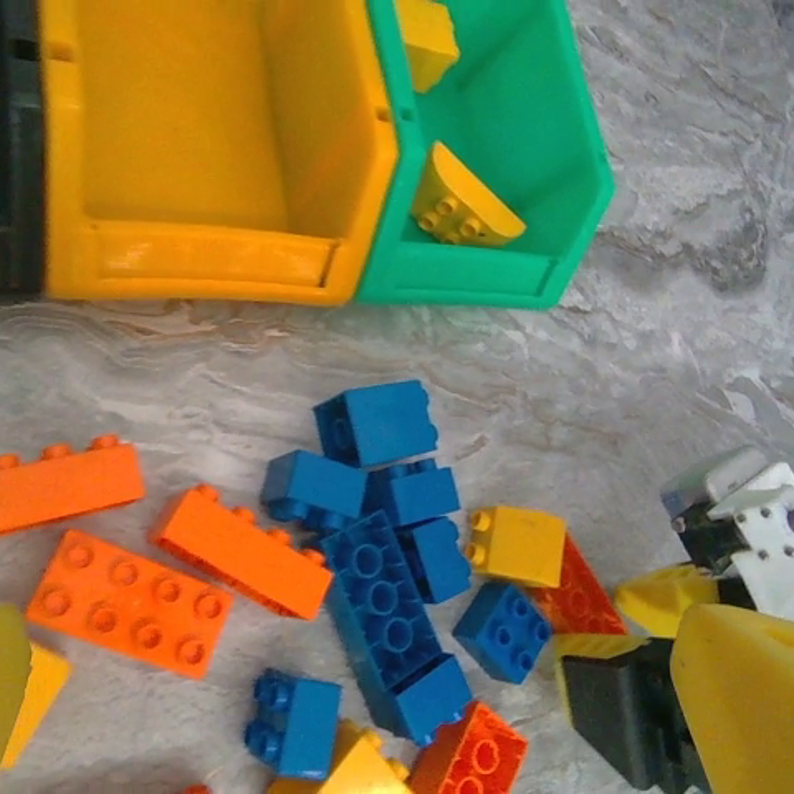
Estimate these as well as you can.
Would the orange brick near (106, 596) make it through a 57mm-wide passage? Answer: yes
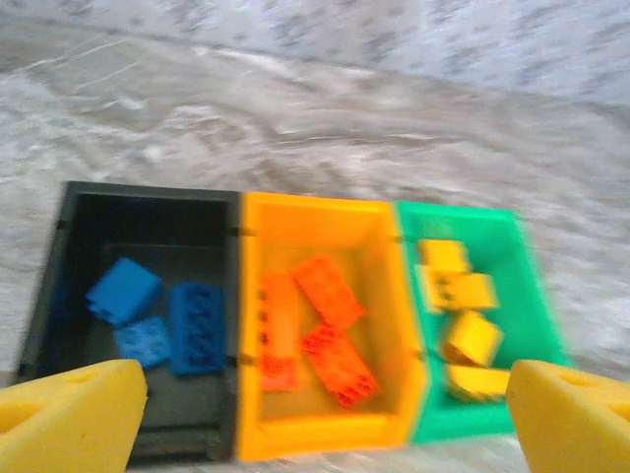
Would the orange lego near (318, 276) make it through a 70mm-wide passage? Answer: yes
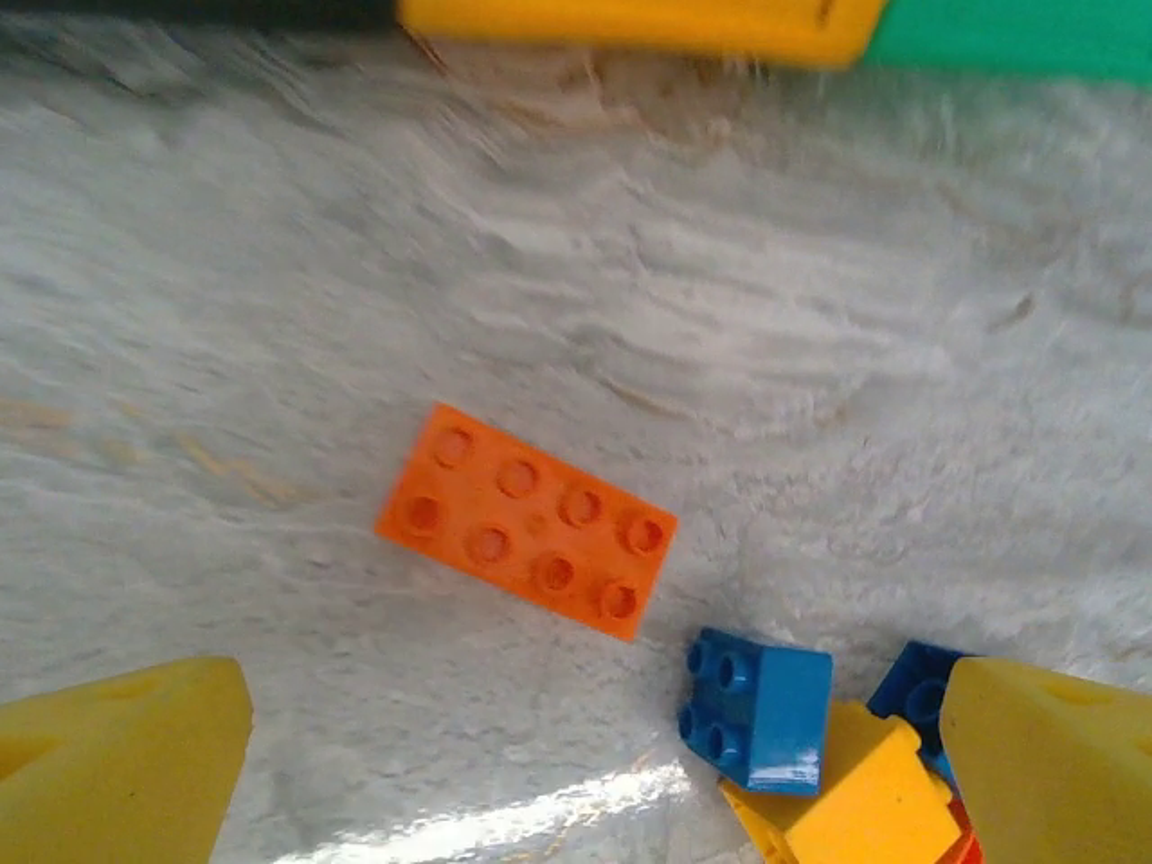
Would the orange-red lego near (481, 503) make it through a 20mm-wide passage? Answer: no
